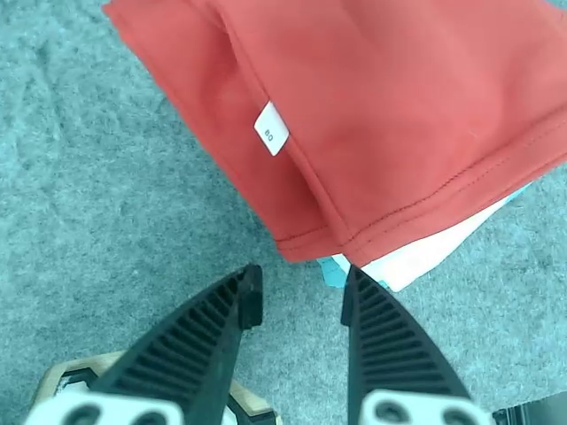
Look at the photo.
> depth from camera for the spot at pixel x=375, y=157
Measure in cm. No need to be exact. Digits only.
16
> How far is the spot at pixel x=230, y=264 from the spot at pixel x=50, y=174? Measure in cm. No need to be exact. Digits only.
11
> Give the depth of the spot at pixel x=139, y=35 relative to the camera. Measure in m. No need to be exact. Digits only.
0.14
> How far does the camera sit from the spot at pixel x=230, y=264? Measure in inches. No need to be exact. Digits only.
9
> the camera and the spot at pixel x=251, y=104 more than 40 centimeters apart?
No.
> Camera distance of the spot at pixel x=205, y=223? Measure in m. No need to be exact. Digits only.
0.23
